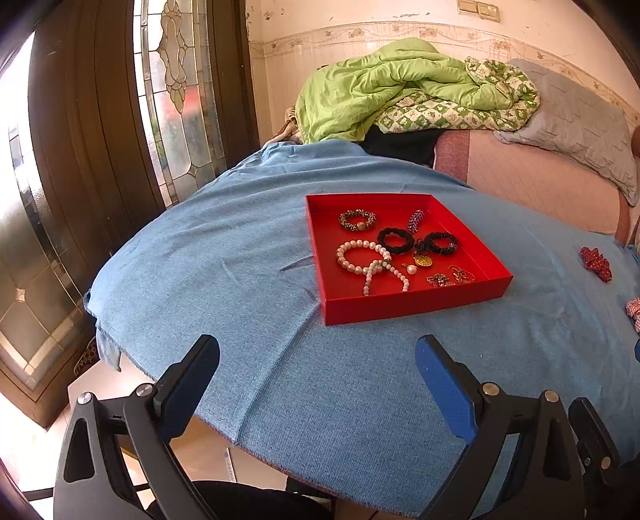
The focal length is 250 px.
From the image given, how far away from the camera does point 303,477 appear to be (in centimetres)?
13.6

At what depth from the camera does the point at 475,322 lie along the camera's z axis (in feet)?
0.73

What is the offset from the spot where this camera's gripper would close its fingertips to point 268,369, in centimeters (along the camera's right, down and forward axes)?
(-4.4, 5.5, 7.0)

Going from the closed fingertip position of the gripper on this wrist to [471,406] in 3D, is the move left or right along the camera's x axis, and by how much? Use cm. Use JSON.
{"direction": "right", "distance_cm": 5.0}

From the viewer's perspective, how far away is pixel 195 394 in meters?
0.08

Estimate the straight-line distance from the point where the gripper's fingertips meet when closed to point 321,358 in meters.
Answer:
0.09

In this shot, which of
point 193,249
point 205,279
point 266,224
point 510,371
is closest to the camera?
point 510,371

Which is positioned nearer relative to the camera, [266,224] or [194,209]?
[266,224]

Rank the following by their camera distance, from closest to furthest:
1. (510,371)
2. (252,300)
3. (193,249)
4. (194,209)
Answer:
(510,371) < (252,300) < (193,249) < (194,209)

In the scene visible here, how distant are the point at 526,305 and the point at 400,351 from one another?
20.1cm

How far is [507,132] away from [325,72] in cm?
63.5

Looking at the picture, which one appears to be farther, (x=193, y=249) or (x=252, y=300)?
(x=193, y=249)

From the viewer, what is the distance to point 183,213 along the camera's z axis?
431 mm

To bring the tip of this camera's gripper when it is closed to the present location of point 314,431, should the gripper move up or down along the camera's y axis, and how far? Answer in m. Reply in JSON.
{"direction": "down", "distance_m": 0.092}

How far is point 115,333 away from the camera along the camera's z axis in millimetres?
240

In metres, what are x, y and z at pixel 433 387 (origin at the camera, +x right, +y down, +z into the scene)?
(0.049, 0.051, 0.088)

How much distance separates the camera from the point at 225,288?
279mm

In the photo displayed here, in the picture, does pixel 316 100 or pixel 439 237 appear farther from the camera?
pixel 316 100

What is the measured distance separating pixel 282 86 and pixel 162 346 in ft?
4.04

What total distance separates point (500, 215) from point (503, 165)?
22.6 cm

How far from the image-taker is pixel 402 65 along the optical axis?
1.736 feet

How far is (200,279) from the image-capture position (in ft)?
0.96

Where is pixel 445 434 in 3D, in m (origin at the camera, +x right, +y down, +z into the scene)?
(0.100, 0.131, 0.141)

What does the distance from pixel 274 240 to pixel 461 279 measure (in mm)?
263

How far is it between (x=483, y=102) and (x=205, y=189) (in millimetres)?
830

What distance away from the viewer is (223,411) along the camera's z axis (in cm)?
17.6

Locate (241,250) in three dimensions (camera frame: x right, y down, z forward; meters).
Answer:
(-0.107, -0.024, 0.333)
